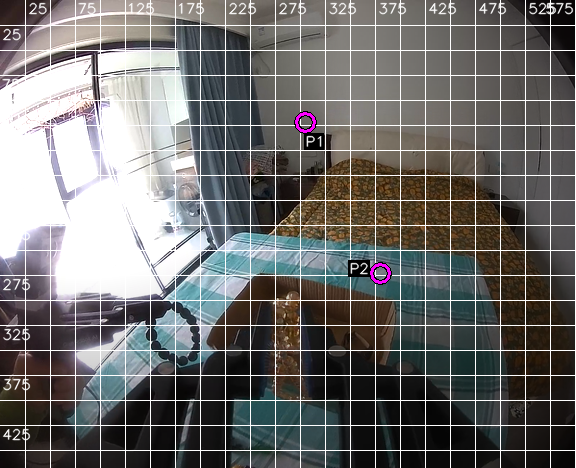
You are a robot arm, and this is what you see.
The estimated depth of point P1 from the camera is 2.14 m.
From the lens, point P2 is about 0.54 m away.
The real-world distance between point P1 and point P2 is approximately 2.16 m.
